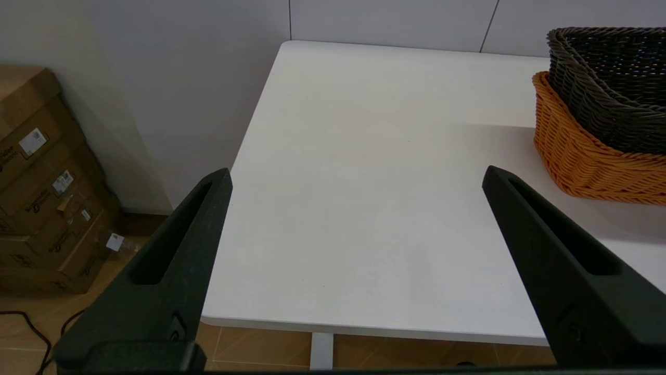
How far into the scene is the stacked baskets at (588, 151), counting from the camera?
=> Roughly 34.5 centimeters
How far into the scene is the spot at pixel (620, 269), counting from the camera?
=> Roughly 7.6 centimeters
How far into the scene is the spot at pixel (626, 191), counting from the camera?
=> Roughly 38.2 centimeters
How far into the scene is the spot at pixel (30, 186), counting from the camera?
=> Roughly 77.1 centimeters
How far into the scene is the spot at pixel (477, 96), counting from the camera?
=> Roughly 57.1 centimeters
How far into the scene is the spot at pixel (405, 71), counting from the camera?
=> Roughly 61.3 centimeters
